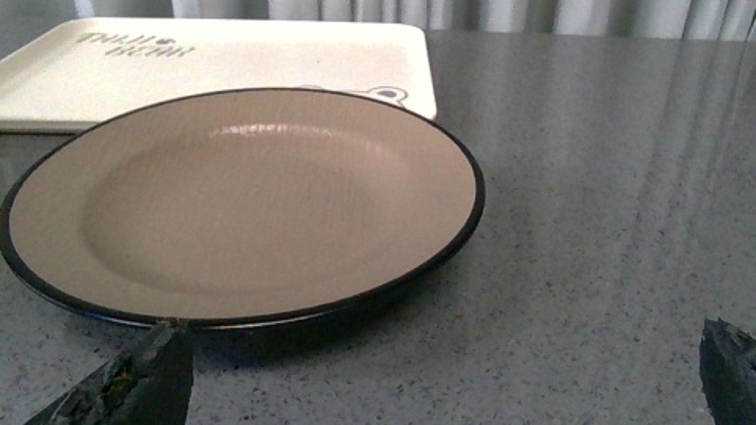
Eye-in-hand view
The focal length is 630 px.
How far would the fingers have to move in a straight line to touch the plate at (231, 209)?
25.6 centimetres

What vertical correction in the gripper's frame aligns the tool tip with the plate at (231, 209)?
down 10.6 centimetres

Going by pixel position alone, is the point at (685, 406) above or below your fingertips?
below

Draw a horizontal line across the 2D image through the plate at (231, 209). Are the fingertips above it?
no

